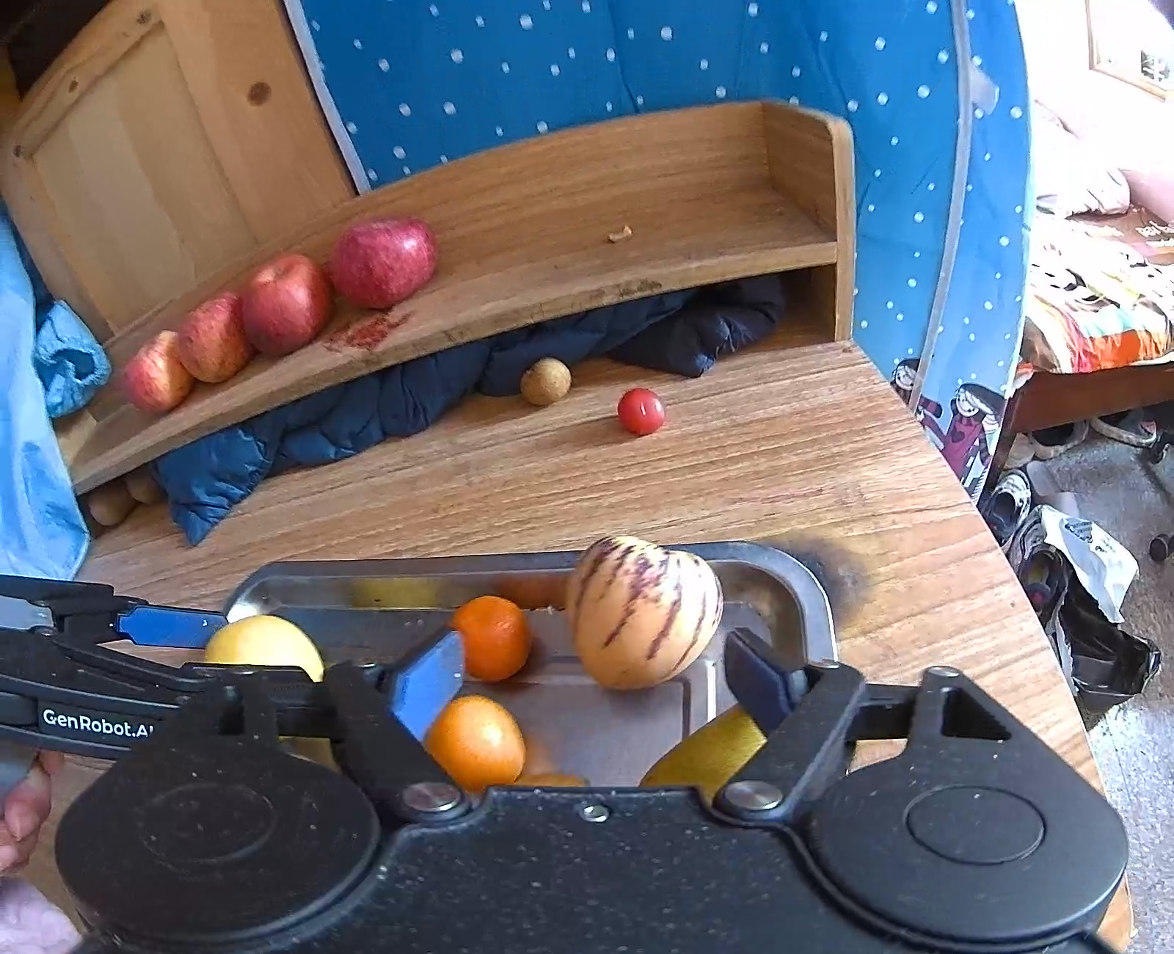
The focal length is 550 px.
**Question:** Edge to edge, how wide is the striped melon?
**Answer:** approximately 5.1 cm

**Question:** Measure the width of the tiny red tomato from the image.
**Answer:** approximately 2.4 cm

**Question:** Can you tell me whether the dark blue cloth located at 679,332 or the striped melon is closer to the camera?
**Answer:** the striped melon

